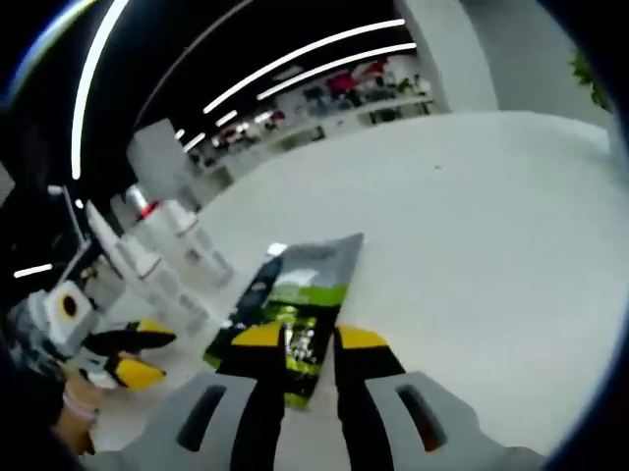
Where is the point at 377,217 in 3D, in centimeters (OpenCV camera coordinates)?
(7.4, -2.1, 22.8)

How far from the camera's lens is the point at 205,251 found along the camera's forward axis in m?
0.214

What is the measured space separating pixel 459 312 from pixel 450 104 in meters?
2.523

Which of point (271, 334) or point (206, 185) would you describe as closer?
point (271, 334)

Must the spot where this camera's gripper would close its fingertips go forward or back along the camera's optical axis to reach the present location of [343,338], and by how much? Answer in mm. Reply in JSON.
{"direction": "back", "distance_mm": 35}

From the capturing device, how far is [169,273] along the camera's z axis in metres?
0.168

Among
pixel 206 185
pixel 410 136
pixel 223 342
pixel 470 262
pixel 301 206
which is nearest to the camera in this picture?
pixel 470 262

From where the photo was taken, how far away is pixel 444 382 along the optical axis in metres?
0.077

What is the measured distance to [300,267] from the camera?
0.204m

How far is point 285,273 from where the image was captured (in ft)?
0.676

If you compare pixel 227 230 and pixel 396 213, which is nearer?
pixel 396 213

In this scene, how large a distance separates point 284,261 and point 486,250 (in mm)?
199

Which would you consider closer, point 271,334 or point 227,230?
point 271,334

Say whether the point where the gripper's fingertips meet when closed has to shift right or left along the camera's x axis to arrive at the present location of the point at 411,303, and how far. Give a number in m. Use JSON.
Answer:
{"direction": "right", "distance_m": 0.058}

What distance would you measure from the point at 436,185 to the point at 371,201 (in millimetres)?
91

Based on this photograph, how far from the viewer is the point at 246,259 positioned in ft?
0.876

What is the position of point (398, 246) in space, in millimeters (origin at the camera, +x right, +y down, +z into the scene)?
(79, 10, 179)

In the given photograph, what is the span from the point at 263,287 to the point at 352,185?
21.3 cm

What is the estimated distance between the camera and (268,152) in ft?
8.030

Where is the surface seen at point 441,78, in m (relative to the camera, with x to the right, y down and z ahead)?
(1.389, -1.685, 1.425)

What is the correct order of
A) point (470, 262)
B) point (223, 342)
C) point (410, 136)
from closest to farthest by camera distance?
point (470, 262)
point (223, 342)
point (410, 136)

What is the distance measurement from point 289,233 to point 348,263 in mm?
120

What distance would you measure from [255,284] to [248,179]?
0.634 meters

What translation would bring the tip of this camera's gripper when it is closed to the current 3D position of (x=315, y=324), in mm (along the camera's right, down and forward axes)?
(-8, 9, 15)

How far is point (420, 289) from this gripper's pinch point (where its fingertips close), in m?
0.070

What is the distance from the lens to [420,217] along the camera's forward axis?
19.8cm

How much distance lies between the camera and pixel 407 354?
0.335 feet
